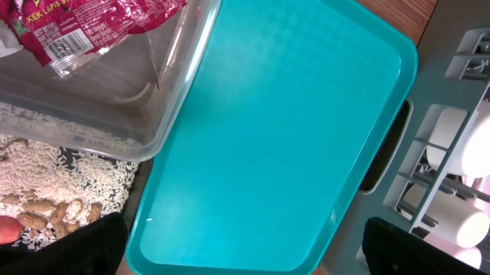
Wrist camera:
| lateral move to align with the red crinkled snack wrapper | left: 6 in |
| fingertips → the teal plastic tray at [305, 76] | 10 in |
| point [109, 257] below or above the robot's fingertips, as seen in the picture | below |
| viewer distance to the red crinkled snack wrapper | 8 in |
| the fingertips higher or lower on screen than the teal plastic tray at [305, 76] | lower |
